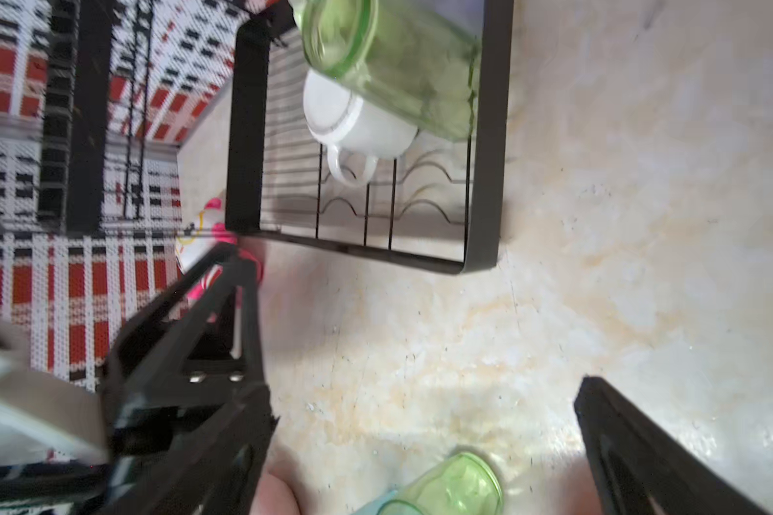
> What planar move lines the claw up with the white mug located at (348, 123), no forward motion? [centimetres] Round it.
Left 7 cm; up 3 cm.
> Determine the axial distance between the fingertips and the dish rack located at (423, 217). [centimetres] Round it.
25 cm.
> Is the dish rack located at (423, 217) within 4.5 cm of the gripper's line of approach?
Nope.
> How far must I push the gripper forward so the fingertips line up with the white mug located at (348, 123)? [centimetres] Round it.
22 cm.
